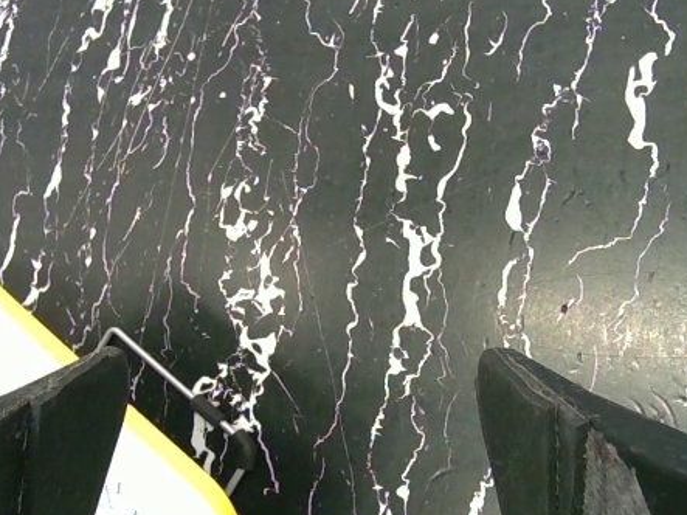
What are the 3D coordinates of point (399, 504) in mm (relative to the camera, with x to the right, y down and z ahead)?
(31, 136, 328)

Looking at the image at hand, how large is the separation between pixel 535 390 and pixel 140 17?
479 millimetres

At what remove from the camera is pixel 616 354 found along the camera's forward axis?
30.0 centimetres

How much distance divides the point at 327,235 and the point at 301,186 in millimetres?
39

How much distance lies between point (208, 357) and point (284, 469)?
0.090 m

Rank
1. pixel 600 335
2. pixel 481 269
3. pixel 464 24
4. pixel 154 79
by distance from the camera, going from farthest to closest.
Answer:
pixel 154 79 > pixel 464 24 > pixel 481 269 > pixel 600 335

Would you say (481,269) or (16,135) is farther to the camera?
(16,135)

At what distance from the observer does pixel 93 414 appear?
12.2cm

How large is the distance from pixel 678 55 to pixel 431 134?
0.133 m

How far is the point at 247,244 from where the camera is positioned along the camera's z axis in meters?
0.405

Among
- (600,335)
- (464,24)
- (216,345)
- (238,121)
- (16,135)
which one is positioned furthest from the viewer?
(16,135)

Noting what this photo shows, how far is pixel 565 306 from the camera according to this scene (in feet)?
1.034

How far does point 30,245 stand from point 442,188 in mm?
343

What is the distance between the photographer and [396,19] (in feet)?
1.291

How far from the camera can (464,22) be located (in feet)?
1.225

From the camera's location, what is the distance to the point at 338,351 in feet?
1.187

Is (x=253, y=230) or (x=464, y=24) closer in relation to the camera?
(x=464, y=24)

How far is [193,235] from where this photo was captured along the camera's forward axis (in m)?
0.425

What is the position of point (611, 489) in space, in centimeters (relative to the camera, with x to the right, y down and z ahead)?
(3.8, 3.3, 8.4)

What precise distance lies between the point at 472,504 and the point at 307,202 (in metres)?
0.203

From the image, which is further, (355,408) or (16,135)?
(16,135)

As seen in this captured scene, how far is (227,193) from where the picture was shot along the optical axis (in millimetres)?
420

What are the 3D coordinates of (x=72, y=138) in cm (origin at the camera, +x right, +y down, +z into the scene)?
(-22.1, -9.6, 49.7)
